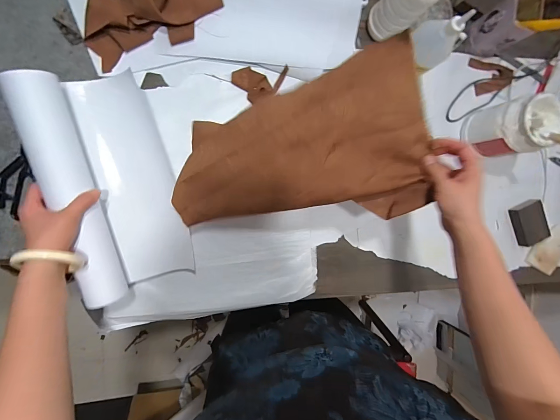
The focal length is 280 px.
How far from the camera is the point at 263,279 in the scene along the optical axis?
631mm

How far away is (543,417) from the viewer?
11.64 inches

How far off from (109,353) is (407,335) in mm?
1560

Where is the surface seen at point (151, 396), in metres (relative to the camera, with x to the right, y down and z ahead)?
(-0.542, 0.791, 1.167)

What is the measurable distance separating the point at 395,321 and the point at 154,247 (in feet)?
4.845

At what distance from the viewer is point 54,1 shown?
505 mm

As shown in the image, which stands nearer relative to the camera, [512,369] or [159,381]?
[512,369]

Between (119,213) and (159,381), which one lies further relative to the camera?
(159,381)

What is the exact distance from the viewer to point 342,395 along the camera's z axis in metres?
0.248

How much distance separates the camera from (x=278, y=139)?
417 mm

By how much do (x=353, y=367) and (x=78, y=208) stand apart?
1.424 ft

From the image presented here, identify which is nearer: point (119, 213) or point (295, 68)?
point (119, 213)

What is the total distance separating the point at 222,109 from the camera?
586 mm

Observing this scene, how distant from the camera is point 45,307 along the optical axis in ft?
1.177

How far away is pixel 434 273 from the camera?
26.85 inches

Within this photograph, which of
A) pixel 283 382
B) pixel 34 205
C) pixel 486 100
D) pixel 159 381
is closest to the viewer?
pixel 283 382

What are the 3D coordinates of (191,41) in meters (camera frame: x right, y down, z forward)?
(-0.177, -0.337, 0.551)

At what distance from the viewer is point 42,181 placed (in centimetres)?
42.1

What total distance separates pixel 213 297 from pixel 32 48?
1.941 feet

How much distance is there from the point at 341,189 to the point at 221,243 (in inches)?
12.63

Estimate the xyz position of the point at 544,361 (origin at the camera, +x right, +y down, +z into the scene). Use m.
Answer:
(0.303, 0.173, 0.316)

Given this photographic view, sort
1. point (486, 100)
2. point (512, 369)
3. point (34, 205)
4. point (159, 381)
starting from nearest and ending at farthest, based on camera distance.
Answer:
point (512, 369), point (34, 205), point (486, 100), point (159, 381)

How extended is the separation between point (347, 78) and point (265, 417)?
42.9cm
